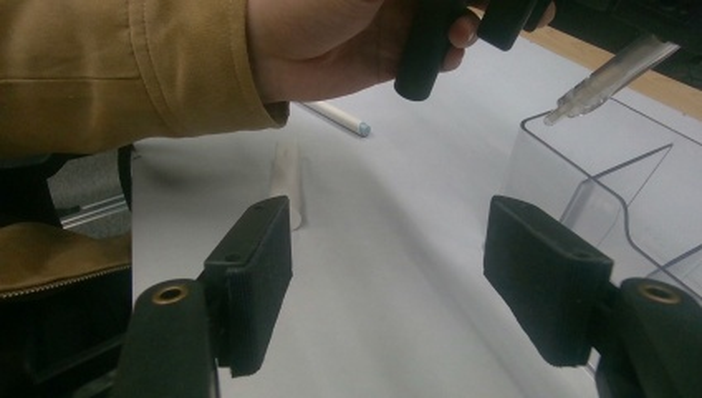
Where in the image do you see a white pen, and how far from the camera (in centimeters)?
(336, 116), 35.8 centimeters

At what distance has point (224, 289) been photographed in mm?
70

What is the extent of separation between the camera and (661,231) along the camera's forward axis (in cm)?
19.2

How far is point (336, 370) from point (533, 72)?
40.0cm

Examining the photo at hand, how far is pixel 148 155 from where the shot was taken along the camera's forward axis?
338 mm

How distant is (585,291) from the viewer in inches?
2.79

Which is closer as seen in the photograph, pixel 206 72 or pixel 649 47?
pixel 649 47

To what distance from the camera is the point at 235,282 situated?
0.069 meters

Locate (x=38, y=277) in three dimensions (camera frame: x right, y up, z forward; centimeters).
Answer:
(-23.9, -6.0, 27.3)

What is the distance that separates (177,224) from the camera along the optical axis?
0.909 feet

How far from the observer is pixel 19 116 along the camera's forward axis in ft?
0.767

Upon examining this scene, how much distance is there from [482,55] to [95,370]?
1.641 ft

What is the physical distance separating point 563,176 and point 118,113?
262 millimetres

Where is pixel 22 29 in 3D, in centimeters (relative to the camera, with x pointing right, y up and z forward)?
(-19.1, 9.9, 20.9)

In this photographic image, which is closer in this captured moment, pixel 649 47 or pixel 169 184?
pixel 649 47

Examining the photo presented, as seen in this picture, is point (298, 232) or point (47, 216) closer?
point (298, 232)

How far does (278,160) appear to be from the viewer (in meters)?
0.298

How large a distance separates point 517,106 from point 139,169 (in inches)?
14.73
